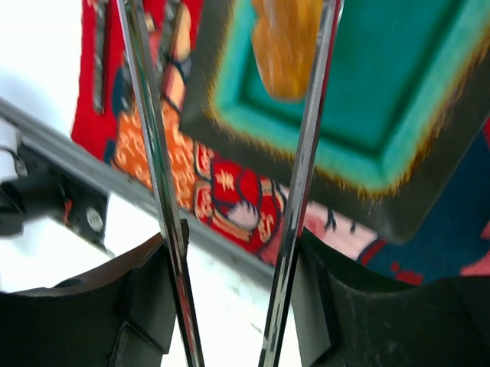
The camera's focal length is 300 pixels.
Along the image's horizontal axis, which side of the jaws does the metal rail at (x=77, y=164) fall on?
A: left
B: right
Answer: A
versus the chunk at (x=287, y=46), is the metal rail at (x=77, y=164) farther or closer in camera depth?
A: closer
B: farther
Answer: B
Is the chunk at (x=287, y=46) currently to the right of your hand?
A: Yes
B: No
Answer: A
To get to the chunk at (x=287, y=46), does the metal rail at (x=77, y=164) need to travel up or down in the frame?
A: down
B: up
Answer: B
